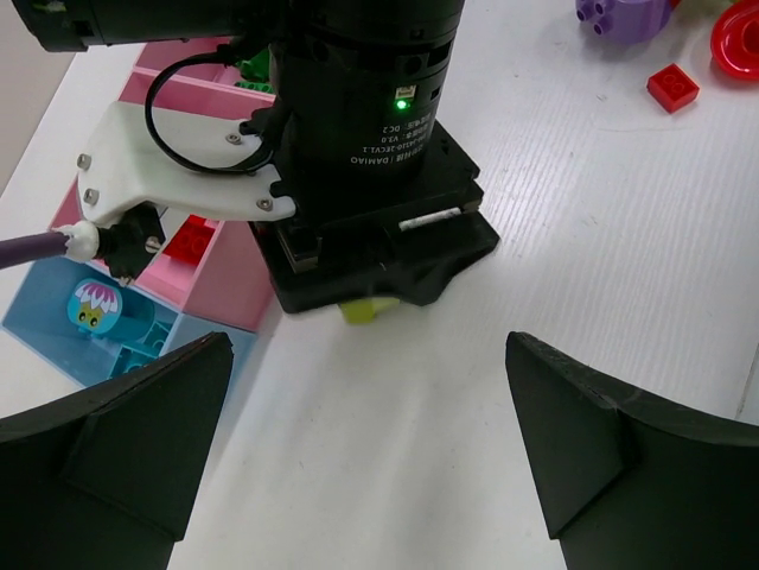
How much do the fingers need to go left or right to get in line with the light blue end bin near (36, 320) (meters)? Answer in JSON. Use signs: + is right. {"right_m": -0.266}
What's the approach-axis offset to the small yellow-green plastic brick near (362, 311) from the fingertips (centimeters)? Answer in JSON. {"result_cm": 10.1}
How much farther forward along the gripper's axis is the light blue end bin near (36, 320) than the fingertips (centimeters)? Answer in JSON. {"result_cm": 12.9}
